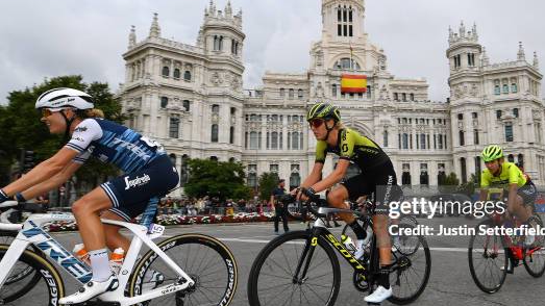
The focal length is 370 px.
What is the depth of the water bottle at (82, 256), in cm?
311.9
